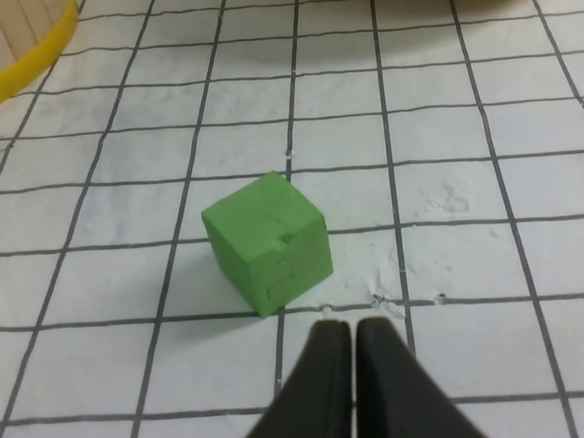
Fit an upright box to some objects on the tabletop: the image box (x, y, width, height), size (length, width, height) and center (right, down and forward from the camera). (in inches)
green cube: [202, 172, 131, 145]; [1.5, 1.3, 1.5]; [-0.4, 0.5, 10.6] in

